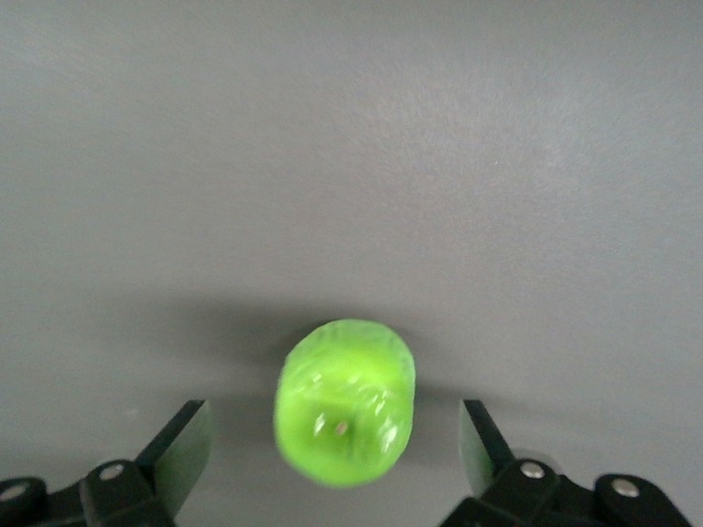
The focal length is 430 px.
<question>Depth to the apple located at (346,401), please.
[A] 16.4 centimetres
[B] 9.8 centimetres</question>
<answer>[A]</answer>
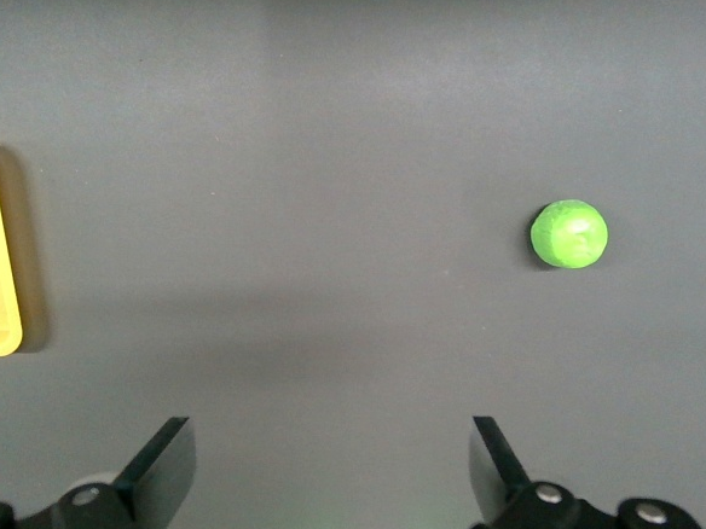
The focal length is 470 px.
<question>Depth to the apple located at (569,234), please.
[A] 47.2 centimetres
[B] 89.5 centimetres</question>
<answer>[A]</answer>
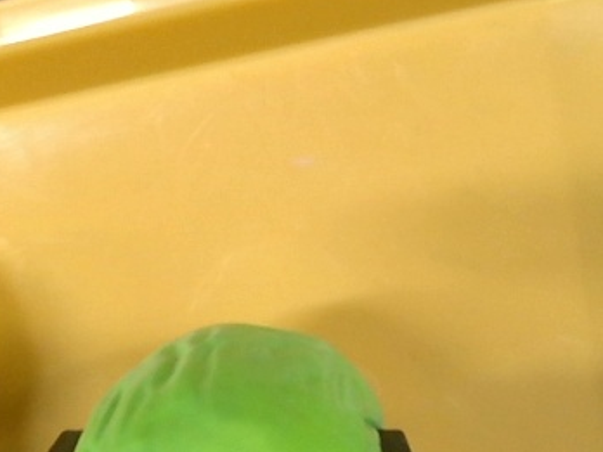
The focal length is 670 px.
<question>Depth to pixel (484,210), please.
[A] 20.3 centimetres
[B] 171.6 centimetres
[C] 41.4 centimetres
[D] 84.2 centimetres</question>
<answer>[A]</answer>
